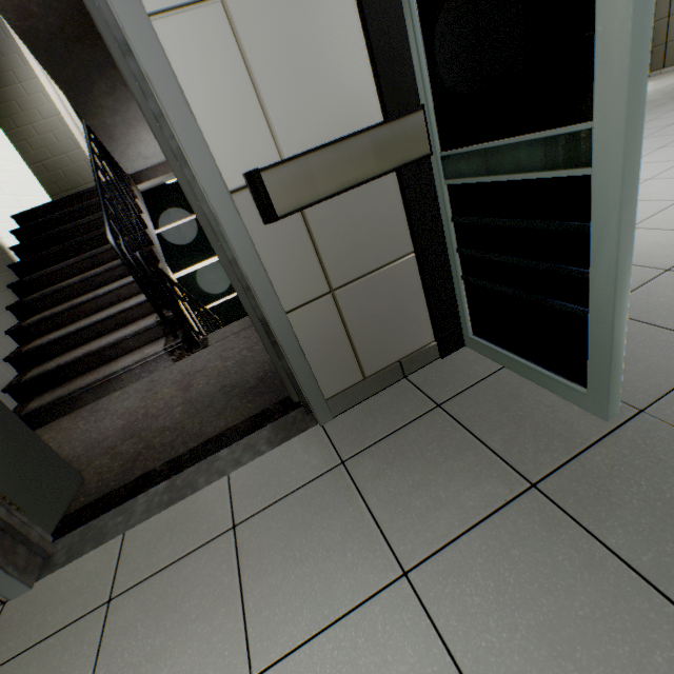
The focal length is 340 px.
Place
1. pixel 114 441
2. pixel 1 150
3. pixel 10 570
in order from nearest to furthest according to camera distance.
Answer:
1. pixel 10 570
2. pixel 114 441
3. pixel 1 150

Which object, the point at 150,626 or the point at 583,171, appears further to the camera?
the point at 150,626

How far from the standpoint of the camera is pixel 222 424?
1970mm

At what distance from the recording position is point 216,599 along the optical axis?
113 centimetres

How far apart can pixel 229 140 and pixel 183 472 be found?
154 centimetres

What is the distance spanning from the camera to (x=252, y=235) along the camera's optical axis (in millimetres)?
1280

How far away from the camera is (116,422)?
243cm

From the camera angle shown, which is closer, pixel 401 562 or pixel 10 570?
pixel 401 562

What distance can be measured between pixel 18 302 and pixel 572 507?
4686 millimetres

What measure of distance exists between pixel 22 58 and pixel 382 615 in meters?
8.10

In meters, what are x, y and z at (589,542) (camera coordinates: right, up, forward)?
(0.69, -0.57, 0.93)

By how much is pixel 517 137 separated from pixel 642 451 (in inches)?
42.0

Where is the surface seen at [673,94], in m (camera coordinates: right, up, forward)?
(5.72, 4.12, 5.73)

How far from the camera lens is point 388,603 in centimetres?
96

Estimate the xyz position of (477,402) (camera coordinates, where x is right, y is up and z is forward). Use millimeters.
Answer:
(615, -288, 1475)

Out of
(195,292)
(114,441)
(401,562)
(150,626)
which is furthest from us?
(195,292)

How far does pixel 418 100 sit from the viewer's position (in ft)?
4.26

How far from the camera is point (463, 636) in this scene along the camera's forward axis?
0.85 metres

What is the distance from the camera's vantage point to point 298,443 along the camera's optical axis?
64.2 inches

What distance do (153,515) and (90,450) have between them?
1.04m

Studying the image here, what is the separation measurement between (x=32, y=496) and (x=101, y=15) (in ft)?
6.67

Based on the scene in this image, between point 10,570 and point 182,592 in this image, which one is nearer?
point 182,592

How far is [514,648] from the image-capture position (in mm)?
804
